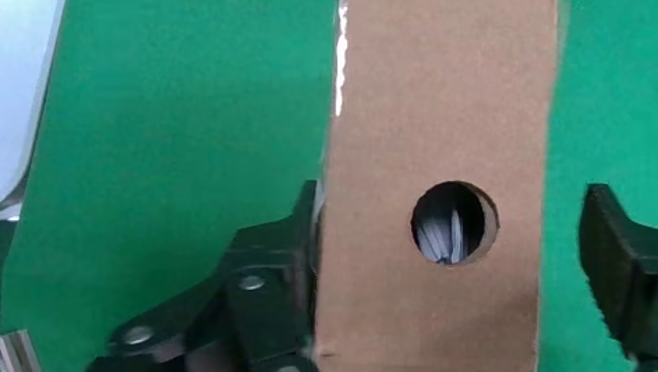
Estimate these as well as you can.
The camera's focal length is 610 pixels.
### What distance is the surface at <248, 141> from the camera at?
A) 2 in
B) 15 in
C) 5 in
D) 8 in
B

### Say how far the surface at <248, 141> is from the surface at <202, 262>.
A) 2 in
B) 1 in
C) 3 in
C

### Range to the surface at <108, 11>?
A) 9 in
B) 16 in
B

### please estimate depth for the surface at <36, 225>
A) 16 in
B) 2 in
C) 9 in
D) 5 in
A

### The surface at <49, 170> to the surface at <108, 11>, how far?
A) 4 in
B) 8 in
A

